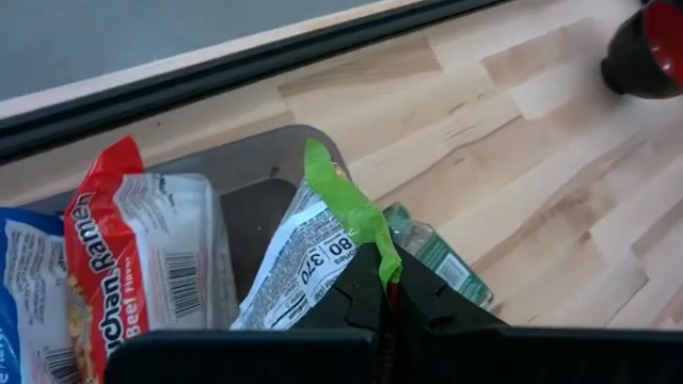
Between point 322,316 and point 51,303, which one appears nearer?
point 322,316

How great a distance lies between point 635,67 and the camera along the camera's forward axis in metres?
0.39

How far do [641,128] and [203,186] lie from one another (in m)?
0.53

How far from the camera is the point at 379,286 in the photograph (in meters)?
0.08

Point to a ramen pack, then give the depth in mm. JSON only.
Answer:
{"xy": [151, 256], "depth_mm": 150}

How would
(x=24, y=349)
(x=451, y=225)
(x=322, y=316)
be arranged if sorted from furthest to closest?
(x=451, y=225) → (x=24, y=349) → (x=322, y=316)

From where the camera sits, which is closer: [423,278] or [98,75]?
[423,278]

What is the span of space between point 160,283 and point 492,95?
35.8 centimetres

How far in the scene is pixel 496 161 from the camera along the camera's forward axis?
35.4 cm

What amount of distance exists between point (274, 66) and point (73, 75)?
0.15 meters

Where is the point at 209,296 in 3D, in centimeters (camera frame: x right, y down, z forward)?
(-7.1, 5.3, 18.2)

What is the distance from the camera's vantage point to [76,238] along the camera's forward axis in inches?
5.53

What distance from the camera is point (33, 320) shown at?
13.1 centimetres

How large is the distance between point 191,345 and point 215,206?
0.585 feet

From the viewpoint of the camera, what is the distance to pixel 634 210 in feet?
1.32

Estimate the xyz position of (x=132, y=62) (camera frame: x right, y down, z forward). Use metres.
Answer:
(-0.165, -0.104, 0.266)

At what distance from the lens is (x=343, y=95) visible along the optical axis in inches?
12.37

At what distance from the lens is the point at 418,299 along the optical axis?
6.9 cm
